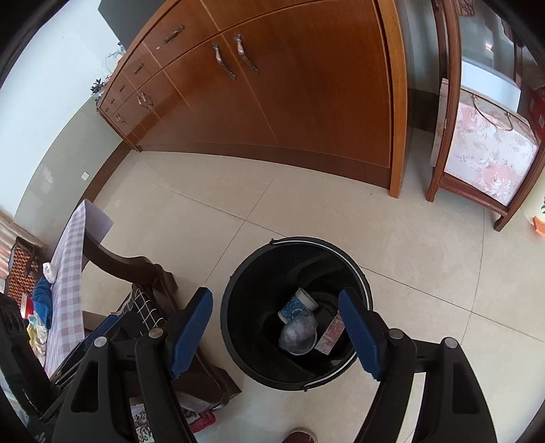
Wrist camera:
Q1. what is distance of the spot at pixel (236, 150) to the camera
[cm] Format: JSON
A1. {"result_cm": 88.5}

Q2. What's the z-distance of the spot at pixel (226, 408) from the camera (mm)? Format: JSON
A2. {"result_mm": 436}

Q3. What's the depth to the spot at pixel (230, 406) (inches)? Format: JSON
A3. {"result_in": 17.2}

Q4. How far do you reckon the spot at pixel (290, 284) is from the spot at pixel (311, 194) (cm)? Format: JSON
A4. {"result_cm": 34.6}

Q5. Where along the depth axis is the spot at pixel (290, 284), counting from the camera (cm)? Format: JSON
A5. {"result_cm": 46.1}

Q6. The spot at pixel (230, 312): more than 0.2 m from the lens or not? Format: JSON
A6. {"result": true}

